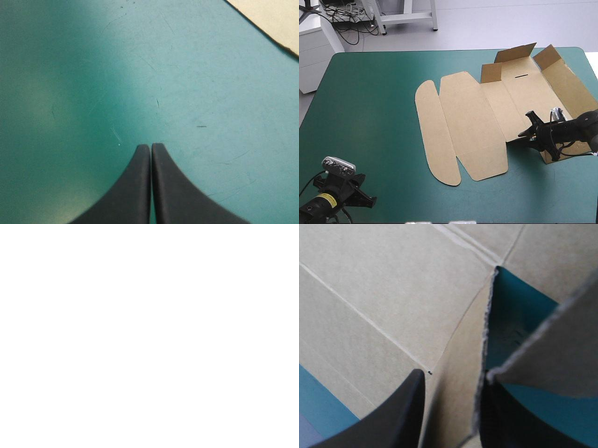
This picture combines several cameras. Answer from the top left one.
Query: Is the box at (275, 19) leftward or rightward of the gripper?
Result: Right
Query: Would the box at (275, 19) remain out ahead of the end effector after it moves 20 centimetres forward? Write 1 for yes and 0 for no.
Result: 0
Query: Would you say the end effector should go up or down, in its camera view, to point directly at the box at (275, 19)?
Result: Up
